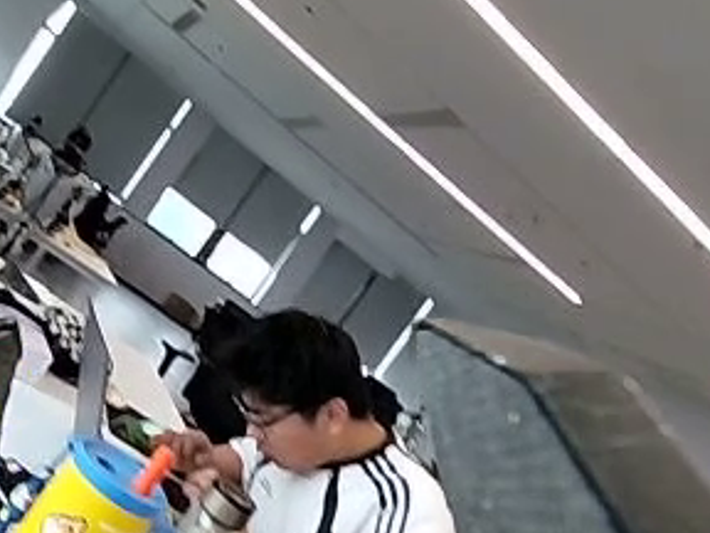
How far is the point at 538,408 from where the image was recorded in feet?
0.239

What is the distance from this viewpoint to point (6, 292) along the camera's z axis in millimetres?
1312

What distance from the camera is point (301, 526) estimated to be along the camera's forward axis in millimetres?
1147

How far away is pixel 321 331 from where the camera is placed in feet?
3.854

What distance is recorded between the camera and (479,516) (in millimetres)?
84

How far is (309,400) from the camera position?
113.8 centimetres

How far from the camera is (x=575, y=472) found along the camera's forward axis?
66 millimetres

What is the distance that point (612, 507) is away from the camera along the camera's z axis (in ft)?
0.203

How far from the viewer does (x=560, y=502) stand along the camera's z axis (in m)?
0.068
